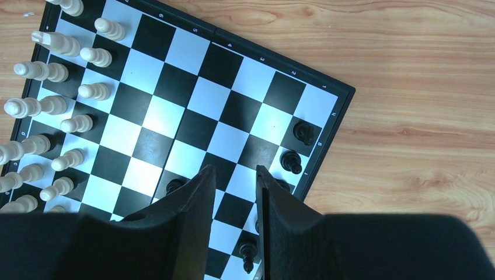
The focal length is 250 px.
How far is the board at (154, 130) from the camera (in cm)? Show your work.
Real size ~ 28.1 cm
Edges: (25, 85), (310, 185)
Apparent size = sqrt((310 - 25)**2 + (185 - 85)**2) = 302 px
Depth = focal length * real size / apparent size = 250 * 28.1 / 302 = 23.3 cm
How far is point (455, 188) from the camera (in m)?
0.277
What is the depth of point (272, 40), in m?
0.241
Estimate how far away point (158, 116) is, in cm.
23.4
